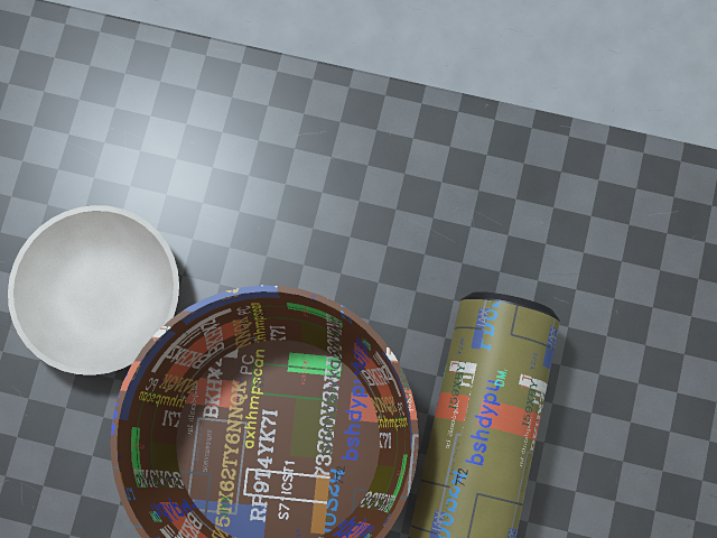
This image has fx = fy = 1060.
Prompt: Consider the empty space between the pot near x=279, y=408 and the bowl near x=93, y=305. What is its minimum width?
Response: 13 millimeters.

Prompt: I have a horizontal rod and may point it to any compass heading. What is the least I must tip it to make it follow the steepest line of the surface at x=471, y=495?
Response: 4 degrees.

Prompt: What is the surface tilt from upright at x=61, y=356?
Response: 31 degrees.

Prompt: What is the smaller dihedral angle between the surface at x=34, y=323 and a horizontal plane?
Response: 55 degrees.

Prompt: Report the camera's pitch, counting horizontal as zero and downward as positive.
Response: 79 degrees.

